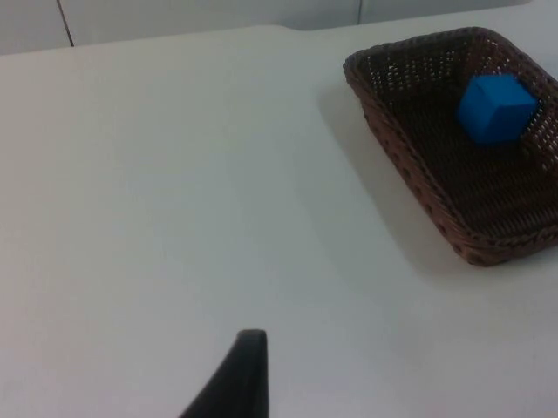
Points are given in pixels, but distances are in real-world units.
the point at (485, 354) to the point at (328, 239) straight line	16.5 cm
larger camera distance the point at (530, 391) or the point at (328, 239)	the point at (328, 239)
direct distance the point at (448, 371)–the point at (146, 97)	44.9 cm
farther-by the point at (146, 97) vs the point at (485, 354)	21.1 cm
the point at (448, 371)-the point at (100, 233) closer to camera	the point at (448, 371)
